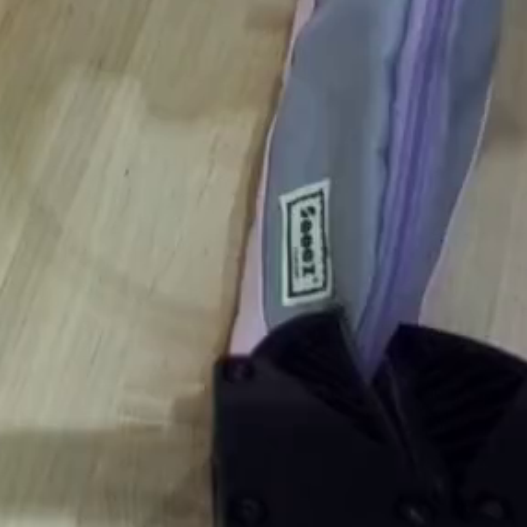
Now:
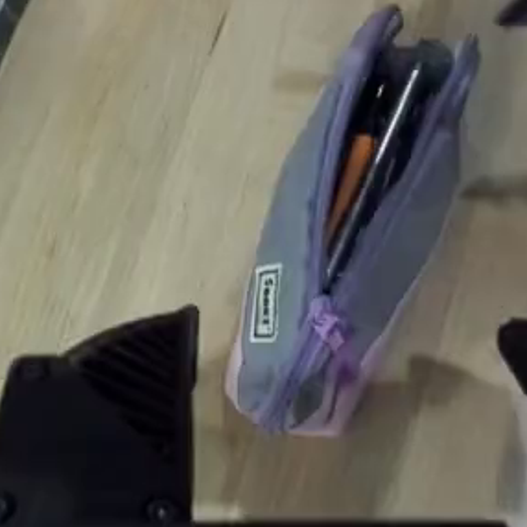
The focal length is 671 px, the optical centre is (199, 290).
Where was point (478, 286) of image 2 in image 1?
[526, 293]
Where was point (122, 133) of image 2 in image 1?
[34, 70]
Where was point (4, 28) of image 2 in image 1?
out of view
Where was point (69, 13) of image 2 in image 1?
out of view
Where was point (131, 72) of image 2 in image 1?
out of view
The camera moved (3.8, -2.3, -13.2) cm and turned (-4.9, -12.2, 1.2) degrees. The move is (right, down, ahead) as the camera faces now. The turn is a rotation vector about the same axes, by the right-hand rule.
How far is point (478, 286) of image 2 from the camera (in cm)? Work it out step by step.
In image 1: (526, 293)
Lens distortion: small
With the camera's turn undone = (526, 293) rotated by (4.9, 12.2, -1.2) degrees = (728, 222)
Disparity in x = 728 - 478 = 250 px
Pixels from centre = 728 - 199 = 529 px
Depth = (focal length * move right - pixels from centre * move ahead) / disparity = (671 * 3.8 - 529 * (-13.2)) / 250 = (2549.8 - (-6982.8)) / 250 = 9532.6 / 250 = 38.1 cm
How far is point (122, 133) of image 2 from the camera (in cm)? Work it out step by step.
In image 1: (34, 70)
Lens distortion: small
With the camera's turn undone = (34, 70) rotated by (4.9, 12.2, -1.2) degrees = (172, 14)
Disparity in y = 14 - 133 = -119 px
Pixels from centre = 14 - 290 = -276 px
Depth = (focal length * move down - pixels from centre * move ahead) / disparity = (671 * (-2.3) - (-276) * (-13.2)) / (-119) = (-1543.3 - 3643.2) / (-119) = -5186.5 / (-119) = 43.6 cm
